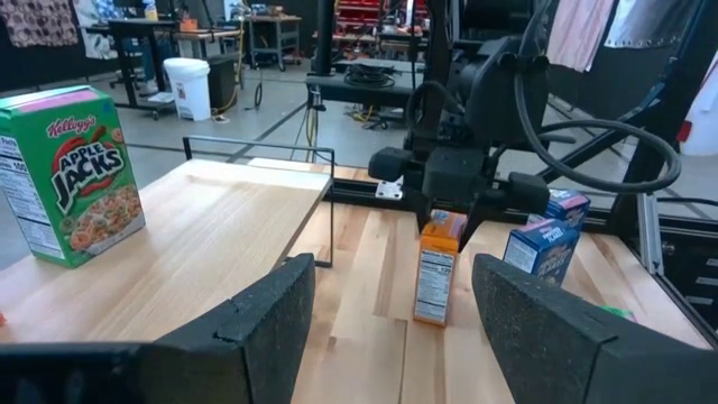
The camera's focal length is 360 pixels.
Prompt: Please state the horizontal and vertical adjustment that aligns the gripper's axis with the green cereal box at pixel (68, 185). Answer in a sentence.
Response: The in-plane displacement from the gripper axis to the green cereal box at pixel (68, 185) amounts to 22.7 cm left and 2.1 cm down.

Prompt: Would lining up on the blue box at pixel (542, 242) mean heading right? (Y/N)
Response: Y

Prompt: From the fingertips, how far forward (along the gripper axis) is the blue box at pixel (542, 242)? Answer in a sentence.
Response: I'd say 26.0 cm.

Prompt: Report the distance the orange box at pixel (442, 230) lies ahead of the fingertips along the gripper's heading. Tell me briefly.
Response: Close to 27.8 cm.

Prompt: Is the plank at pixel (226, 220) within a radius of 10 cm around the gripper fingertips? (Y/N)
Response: N

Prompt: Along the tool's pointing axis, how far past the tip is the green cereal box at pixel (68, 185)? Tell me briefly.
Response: 15.7 cm along the approach axis.

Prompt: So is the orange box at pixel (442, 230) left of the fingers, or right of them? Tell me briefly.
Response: Right, I think.

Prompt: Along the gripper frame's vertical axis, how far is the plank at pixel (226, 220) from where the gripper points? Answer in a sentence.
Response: The up/down offset of the plank at pixel (226, 220) from the tool axis, in the gripper frame, is 8.0 cm down.

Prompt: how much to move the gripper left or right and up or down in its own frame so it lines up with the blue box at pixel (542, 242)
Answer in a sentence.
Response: The alignment correction needed for the blue box at pixel (542, 242) in the gripper's own frame is 18.5 cm right and 11.7 cm down.

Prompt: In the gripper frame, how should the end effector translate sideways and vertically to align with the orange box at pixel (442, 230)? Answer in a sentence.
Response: The alignment correction needed for the orange box at pixel (442, 230) in the gripper frame is 7.9 cm right and 11.0 cm down.

